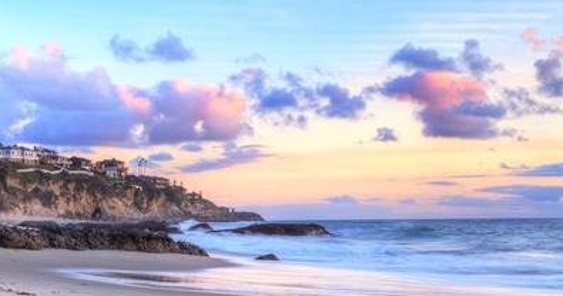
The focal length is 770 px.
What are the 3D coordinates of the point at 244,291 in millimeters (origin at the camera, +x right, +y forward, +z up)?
(-727, 14944, -2791)

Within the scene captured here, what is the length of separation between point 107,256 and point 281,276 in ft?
20.1

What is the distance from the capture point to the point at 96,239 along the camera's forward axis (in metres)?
26.0

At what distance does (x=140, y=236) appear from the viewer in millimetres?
27103

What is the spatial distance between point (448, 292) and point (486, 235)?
40.1 metres

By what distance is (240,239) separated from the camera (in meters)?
51.1

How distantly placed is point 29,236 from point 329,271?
9337mm

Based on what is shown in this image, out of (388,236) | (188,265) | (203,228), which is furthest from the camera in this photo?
(203,228)

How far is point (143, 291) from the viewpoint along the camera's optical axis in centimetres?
1315

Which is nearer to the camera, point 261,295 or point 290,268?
point 261,295

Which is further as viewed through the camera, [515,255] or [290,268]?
[515,255]

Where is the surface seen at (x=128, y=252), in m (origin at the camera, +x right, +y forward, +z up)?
(-5.17, 25.66, -3.56)

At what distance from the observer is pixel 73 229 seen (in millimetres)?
26229

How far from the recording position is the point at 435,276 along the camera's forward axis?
76.6ft

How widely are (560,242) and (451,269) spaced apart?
19901mm

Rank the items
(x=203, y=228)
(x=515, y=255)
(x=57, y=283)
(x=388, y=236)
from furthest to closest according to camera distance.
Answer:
(x=203, y=228), (x=388, y=236), (x=515, y=255), (x=57, y=283)

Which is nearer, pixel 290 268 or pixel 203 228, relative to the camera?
pixel 290 268

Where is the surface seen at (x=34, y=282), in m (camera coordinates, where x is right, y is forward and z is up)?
(-4.13, 12.49, -2.26)

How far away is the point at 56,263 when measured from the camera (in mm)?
18530

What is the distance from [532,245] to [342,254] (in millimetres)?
12473

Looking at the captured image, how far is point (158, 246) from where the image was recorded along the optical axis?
1067 inches

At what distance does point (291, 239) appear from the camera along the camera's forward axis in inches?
2072

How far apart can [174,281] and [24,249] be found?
7.70 meters
